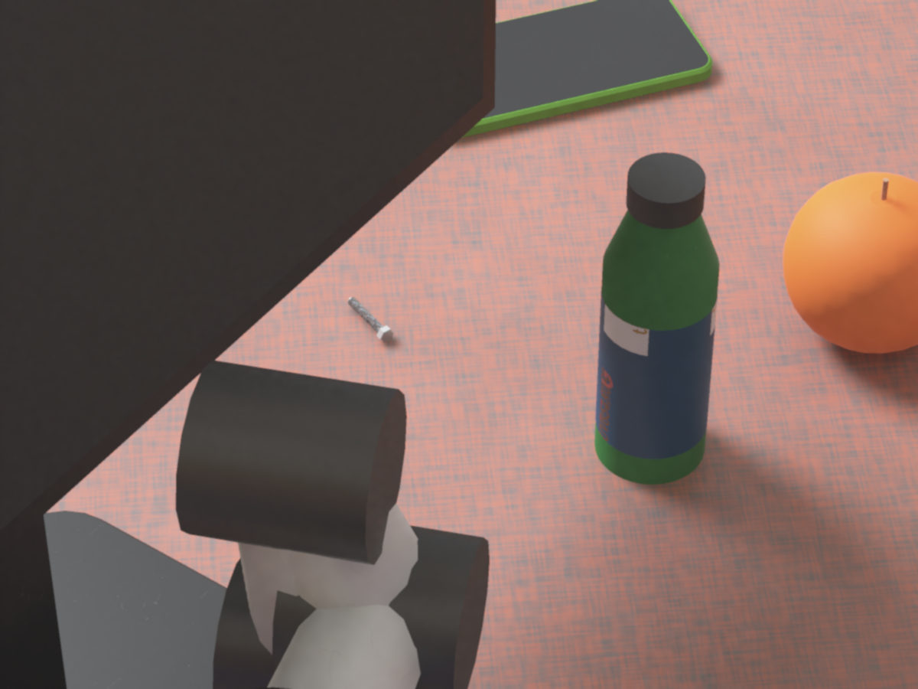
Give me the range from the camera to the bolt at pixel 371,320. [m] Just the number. 1.3
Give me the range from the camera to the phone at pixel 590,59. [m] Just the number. 1.4
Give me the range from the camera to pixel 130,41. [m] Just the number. 1.0
